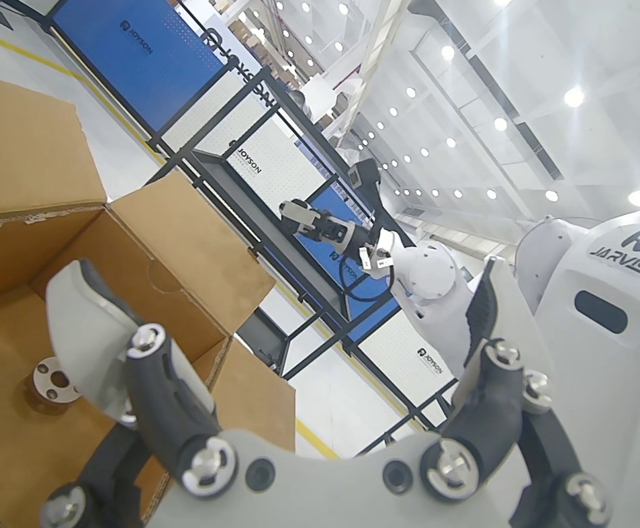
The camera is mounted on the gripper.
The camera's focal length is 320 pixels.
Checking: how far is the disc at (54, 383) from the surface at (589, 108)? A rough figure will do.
6.0 m.
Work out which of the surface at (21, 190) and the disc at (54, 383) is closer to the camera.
The surface at (21, 190).
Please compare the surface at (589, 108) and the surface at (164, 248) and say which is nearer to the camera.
The surface at (164, 248).
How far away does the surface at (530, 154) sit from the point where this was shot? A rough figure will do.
5.4 m.
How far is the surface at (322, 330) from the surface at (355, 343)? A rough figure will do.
0.4 m.
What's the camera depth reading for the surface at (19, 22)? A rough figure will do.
2.3 m.
